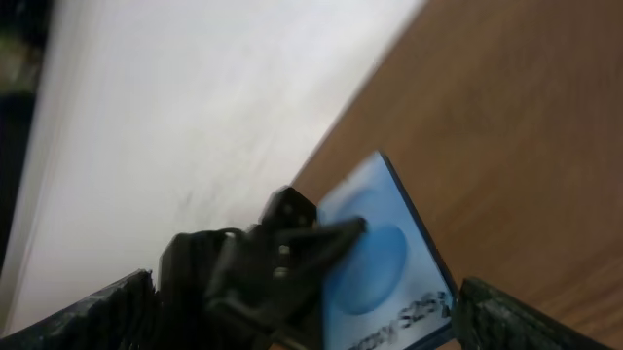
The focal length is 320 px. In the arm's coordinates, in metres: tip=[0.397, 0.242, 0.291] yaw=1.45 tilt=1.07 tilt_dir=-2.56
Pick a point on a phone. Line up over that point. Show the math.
Phone: pixel (390, 262)
Going straight down, the gripper lands at: (431, 285)
Gap right in the image ≈ -0.029 m
Gap up in the image ≈ 0.011 m
Image right, in the arm's axes = (cos(yaw), sin(yaw)) = (cos(1.45), sin(1.45)) = (0.121, 0.993)
Image up, in the arm's axes = (-sin(yaw), cos(yaw)) = (-0.993, 0.121)
Move = gap right · image right + gap up · image up = -0.029 · (0.121, 0.993) + 0.011 · (-0.993, 0.121) = (-0.014, -0.027) m
New position = tip + move = (0.397, 0.242) + (-0.014, -0.027) = (0.383, 0.215) m
Distance to move = √((-0.014)² + (-0.027)²) = 0.030 m
Lined up before the move (within 0.02 m)? 0.030 ≥ 0.02, so no
